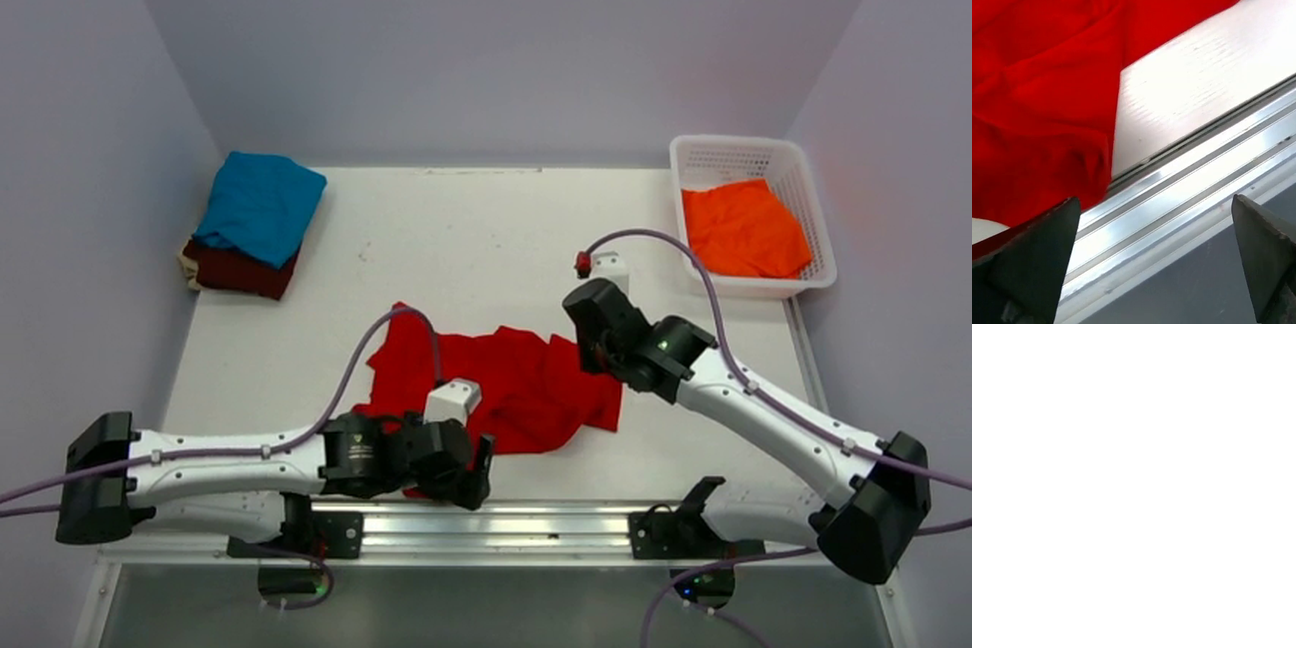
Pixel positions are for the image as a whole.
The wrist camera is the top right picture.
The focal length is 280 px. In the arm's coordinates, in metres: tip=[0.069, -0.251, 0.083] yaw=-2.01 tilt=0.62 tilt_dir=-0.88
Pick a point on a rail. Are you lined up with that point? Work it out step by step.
Rail: pixel (1224, 166)
Where the gripper would land if it went straight down: (1131, 159)
Error right in the image ~ 0.080 m
Error up in the image ~ -0.013 m
Image right, in the arm's axes = (cos(yaw), sin(yaw)) = (cos(-2.01), sin(-2.01)) = (-0.425, -0.905)
Image up, in the arm's axes = (-sin(yaw), cos(yaw)) = (0.905, -0.425)
Move = error right * image right + error up * image up = 0.080 * (-0.425, -0.905) + (-0.013) * (0.905, -0.425) = (-0.046, -0.067) m
Target = tip + move = (0.069, -0.251) + (-0.046, -0.067) = (0.023, -0.318) m
Distance to move = sqrt((-0.046)**2 + (-0.067)**2) = 0.081 m
Lined up (within 0.02 m)? 0.081 >= 0.02, so no
